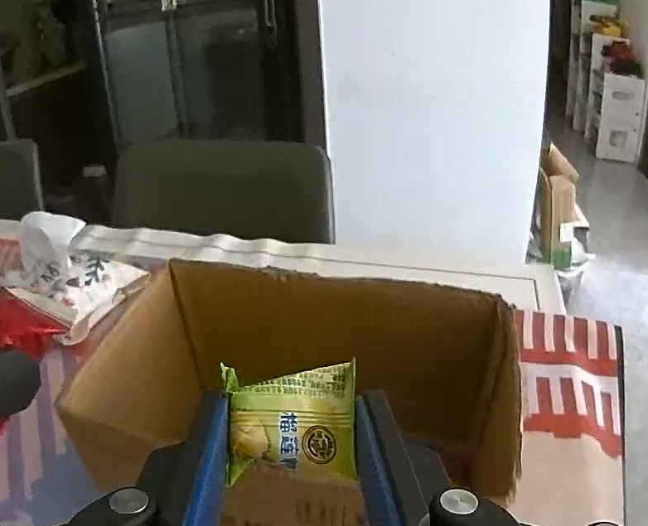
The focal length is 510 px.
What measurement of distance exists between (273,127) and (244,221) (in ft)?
2.762

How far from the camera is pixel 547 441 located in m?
0.371

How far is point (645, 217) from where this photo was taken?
2.294 meters

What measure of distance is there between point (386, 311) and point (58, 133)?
98.22 inches

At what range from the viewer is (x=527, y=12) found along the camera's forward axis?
1087 millimetres

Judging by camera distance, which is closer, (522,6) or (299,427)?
(299,427)

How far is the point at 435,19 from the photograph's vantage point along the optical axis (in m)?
1.152

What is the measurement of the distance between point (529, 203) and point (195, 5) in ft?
3.703

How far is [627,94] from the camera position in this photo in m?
2.771

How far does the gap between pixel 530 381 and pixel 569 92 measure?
398.5 cm

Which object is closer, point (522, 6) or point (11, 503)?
point (11, 503)

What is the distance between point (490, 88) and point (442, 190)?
32.0 centimetres

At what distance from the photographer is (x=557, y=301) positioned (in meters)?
0.542

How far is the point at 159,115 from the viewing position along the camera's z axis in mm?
1592

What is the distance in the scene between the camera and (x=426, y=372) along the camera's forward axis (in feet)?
1.099

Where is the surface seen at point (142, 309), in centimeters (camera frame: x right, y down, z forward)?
(-11.6, 3.0, 31.2)

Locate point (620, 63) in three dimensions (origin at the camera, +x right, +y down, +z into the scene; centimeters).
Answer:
(202.6, -134.4, 285.6)

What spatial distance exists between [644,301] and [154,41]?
1983mm

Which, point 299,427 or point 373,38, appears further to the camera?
point 373,38

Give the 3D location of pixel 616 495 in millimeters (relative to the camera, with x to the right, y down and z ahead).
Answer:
(236, 183, 328)

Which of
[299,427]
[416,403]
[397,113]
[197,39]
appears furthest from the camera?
[197,39]

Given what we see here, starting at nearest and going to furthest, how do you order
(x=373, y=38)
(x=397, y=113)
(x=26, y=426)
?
(x=26, y=426), (x=373, y=38), (x=397, y=113)

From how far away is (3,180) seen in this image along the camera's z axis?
2.925ft
